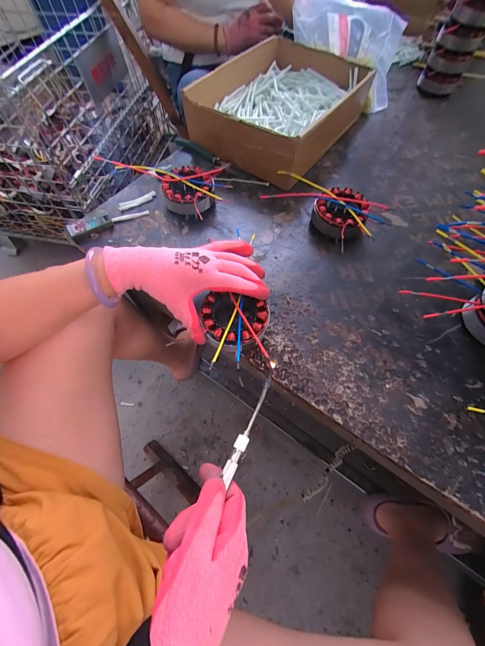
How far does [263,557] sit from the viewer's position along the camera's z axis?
2.215 ft

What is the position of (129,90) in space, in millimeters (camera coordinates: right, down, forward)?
(-457, -938, 1060)

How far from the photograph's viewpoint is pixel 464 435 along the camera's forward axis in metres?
0.301

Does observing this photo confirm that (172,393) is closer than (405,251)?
No

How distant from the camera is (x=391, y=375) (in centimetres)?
33.2

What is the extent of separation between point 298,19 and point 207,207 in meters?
0.462

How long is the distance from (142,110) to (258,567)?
1655 mm

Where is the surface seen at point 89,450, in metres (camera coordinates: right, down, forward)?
(-0.206, 0.173, 0.355)

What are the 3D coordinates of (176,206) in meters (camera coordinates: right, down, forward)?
(-0.108, -0.191, 0.429)

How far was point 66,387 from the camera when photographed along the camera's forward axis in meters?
0.340

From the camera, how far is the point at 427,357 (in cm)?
34.3

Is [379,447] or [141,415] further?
[141,415]

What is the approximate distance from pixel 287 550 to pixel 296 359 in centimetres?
64.9

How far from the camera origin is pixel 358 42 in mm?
536

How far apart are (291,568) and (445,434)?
0.626m

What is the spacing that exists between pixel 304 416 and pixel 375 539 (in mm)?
342

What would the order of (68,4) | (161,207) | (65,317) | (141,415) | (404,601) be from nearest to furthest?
1. (65,317)
2. (404,601)
3. (161,207)
4. (141,415)
5. (68,4)

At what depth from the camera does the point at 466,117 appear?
60.8cm

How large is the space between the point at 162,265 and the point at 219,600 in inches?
11.21

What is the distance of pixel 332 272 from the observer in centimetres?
40.2

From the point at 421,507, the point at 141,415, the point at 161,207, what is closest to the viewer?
the point at 161,207

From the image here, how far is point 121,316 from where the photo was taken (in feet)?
1.350

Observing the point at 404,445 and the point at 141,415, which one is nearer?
the point at 404,445
